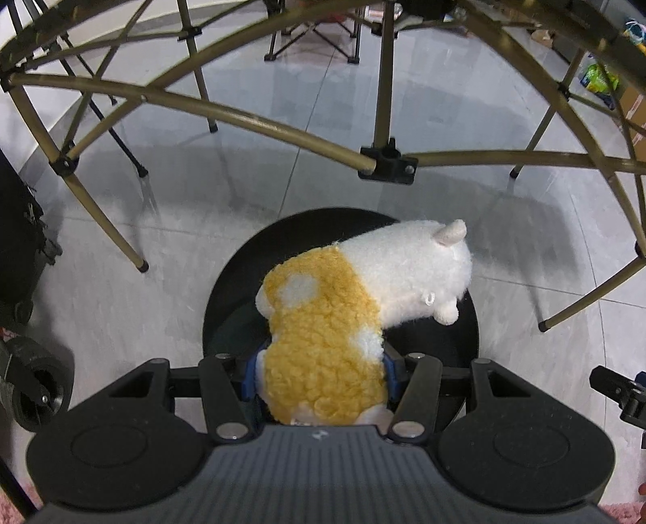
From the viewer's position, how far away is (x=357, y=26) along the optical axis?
935 mm

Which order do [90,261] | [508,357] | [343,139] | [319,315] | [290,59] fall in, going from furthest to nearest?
1. [290,59]
2. [343,139]
3. [90,261]
4. [508,357]
5. [319,315]

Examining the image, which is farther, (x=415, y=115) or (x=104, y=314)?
(x=415, y=115)

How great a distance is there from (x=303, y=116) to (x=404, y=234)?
2.350ft

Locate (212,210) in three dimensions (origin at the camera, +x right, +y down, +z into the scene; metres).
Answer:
(-0.230, -0.124, 0.593)

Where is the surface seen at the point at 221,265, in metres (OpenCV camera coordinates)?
(-0.185, -0.007, 0.537)

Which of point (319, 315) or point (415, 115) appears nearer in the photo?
point (319, 315)

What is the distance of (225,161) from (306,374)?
2.185ft

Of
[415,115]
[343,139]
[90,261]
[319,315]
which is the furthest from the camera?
[415,115]

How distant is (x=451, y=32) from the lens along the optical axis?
1.22 m

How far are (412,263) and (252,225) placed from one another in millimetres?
482

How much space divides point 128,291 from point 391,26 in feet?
2.03

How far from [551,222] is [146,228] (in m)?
0.98

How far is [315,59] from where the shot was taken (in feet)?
2.98

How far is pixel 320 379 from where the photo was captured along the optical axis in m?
0.10

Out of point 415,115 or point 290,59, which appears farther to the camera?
point 290,59

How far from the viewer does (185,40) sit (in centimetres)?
43.6

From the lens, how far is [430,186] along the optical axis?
2.080ft

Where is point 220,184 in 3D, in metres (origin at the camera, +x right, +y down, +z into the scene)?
(-0.225, -0.188, 0.623)

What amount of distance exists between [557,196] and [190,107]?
91.2 centimetres

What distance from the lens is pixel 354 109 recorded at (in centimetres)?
75.5

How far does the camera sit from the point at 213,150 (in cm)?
67.3

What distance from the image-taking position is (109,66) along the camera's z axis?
3.435 ft
